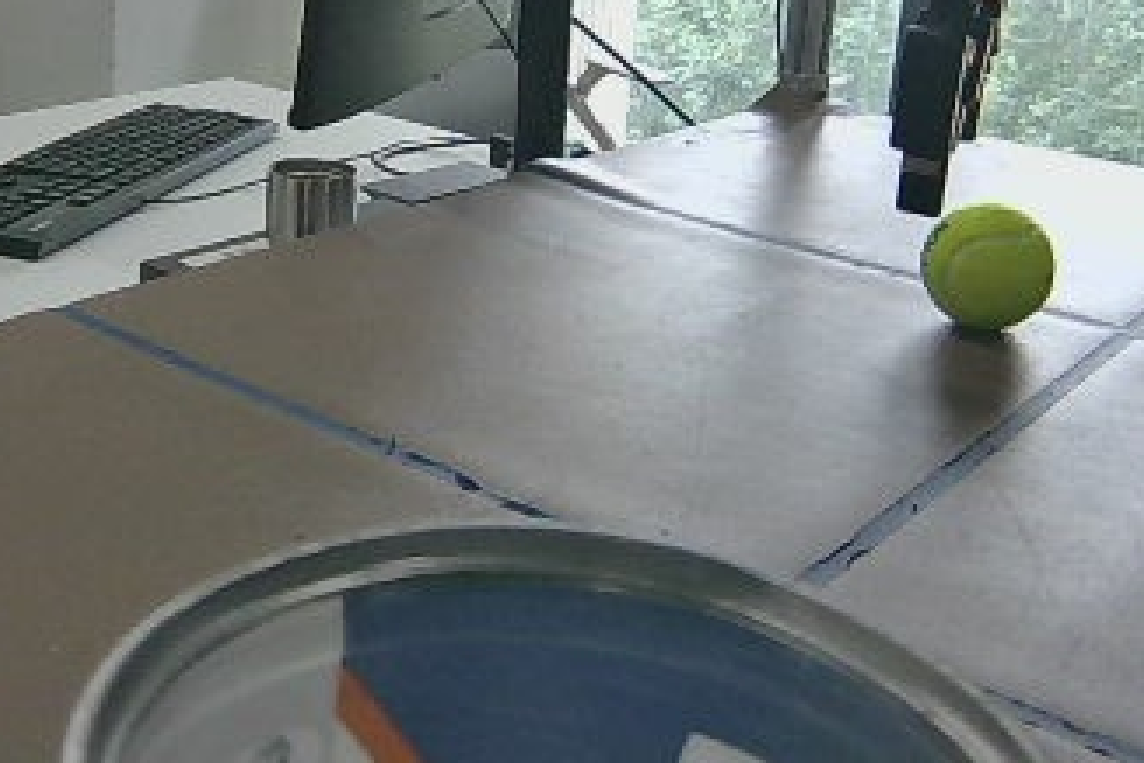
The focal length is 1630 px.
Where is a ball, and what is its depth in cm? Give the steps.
Location: (988, 260)
Edges: (921, 267), (1051, 267)
Size in the image = 1051 - 921 = 130 px
Actual size ≈ 6.3 cm
Distance = focal length × actual size / size in the image = 1630 × 6.3 / 130 = 79.0 cm
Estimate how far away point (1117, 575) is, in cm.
60.3
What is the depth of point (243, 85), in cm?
183.3
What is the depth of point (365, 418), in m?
0.705
